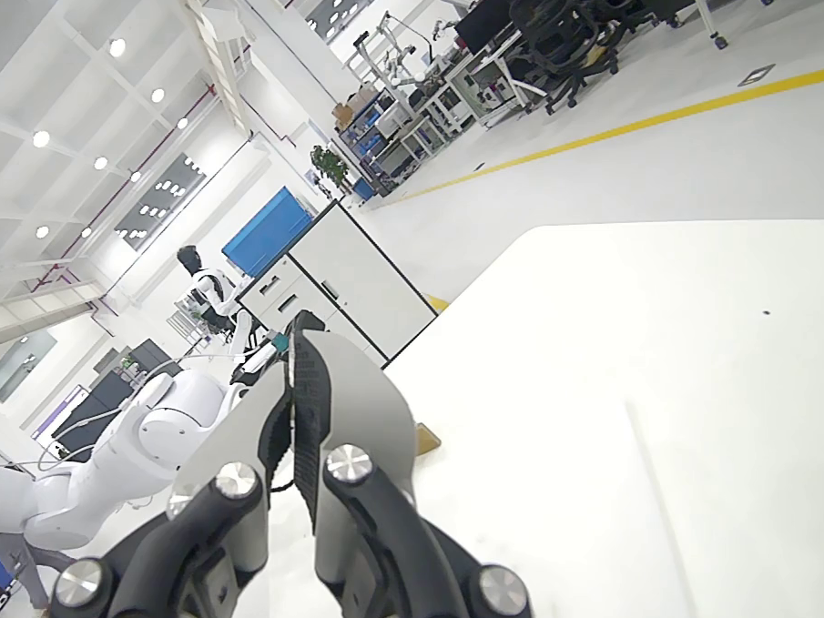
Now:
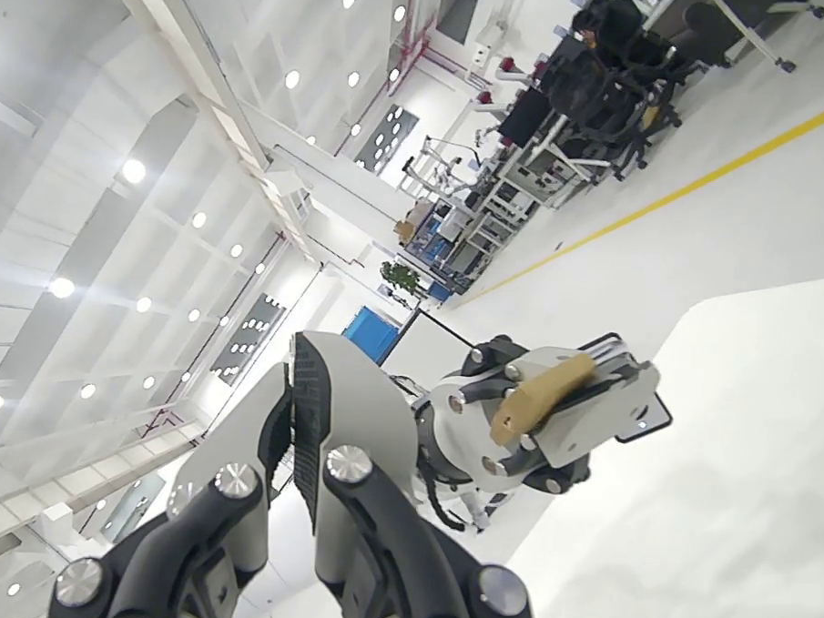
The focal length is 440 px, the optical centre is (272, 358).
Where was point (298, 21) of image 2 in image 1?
out of view
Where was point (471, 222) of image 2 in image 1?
[409, 122]
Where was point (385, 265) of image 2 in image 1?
[317, 149]
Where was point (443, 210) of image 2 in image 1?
[386, 102]
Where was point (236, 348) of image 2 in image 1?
[146, 210]
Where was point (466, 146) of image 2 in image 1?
[423, 36]
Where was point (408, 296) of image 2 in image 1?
[333, 188]
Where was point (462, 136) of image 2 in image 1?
[422, 24]
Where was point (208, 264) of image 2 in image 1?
[123, 105]
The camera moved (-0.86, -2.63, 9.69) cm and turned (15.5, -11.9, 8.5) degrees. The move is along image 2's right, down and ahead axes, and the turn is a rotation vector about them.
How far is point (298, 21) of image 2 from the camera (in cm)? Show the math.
Match in image 1: out of view, so can't triangulate
Estimated depth ≈ 407.0 cm
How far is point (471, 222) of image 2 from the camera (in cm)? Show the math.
Match in image 1: (409, 122)
Lens distortion: small
Corrected for the turn = (409, 122) rotated by (-15.5, 11.9, -8.5) degrees = (468, 224)
Disparity in x = 468 - 471 = -3 px, too small to triangulate
Estimated depth ≈ 520.3 cm
